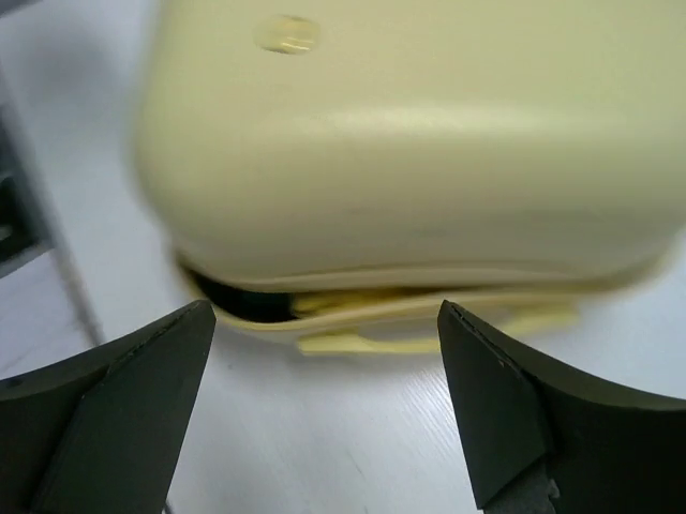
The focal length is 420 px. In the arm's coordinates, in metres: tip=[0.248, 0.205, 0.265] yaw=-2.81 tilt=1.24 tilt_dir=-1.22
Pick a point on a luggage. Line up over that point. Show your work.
Luggage: pixel (429, 139)
Spot straight below the gripper: (353, 374)
Offset right in the image ≈ 0.047 m
Offset up in the image ≈ 0.096 m
Image right, in the arm's axes = (cos(yaw), sin(yaw)) = (cos(-2.81), sin(-2.81)) = (-0.946, -0.326)
Image up, in the arm's axes = (-sin(yaw), cos(yaw)) = (0.326, -0.946)
Move = offset right * image right + offset up * image up = 0.047 * (-0.946, -0.326) + 0.096 * (0.326, -0.946) = (-0.013, -0.106) m
Target = tip + move = (0.248, 0.205) + (-0.013, -0.106) = (0.235, 0.099) m
Length of the move = sqrt((-0.013)^2 + (-0.106)^2) = 0.107 m
Lined up to begin with (within 0.02 m)? 0.107 >= 0.02, so no
